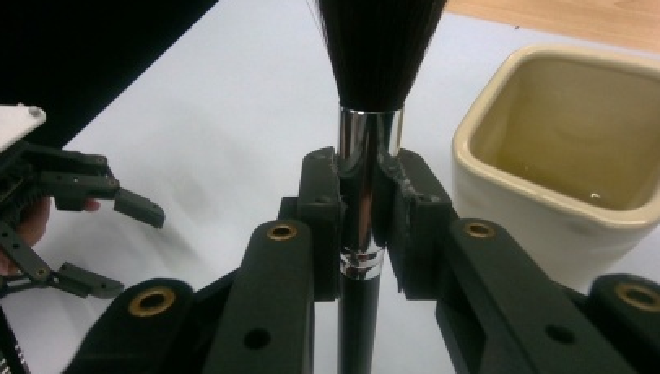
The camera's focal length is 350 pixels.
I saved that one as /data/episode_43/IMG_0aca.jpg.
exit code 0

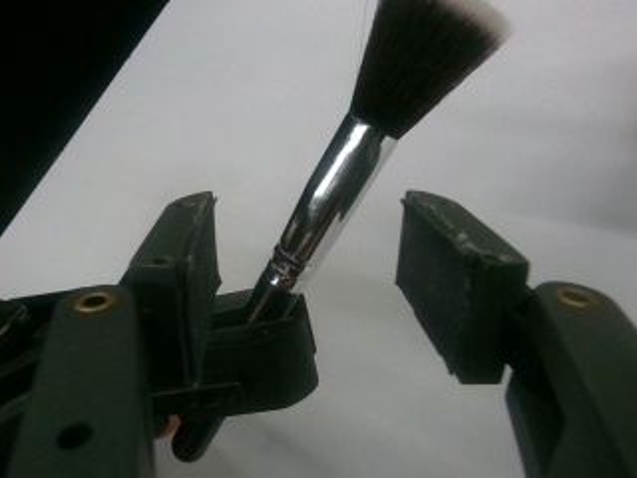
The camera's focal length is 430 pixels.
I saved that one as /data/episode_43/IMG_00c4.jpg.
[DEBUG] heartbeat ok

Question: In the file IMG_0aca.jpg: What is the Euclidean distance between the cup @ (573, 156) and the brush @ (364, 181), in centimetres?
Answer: 18.5 centimeters

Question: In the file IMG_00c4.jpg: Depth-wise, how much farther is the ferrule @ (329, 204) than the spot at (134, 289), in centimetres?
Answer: 3.0 centimeters

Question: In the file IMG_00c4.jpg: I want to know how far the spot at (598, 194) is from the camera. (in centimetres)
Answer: 19.3 centimeters

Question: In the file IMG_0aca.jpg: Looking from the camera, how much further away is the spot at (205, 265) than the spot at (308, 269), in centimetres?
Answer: 23.6 centimeters

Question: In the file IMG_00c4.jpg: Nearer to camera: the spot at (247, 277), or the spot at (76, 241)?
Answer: The spot at (247, 277)

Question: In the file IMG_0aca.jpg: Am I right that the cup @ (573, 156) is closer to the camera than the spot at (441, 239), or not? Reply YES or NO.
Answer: NO

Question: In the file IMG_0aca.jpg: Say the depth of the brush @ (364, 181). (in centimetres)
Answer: 9.2 centimeters

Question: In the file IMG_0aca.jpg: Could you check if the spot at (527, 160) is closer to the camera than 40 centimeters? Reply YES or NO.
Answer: YES

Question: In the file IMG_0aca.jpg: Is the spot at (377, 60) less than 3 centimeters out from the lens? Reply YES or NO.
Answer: NO

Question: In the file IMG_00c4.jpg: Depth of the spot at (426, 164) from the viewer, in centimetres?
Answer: 23.5 centimeters

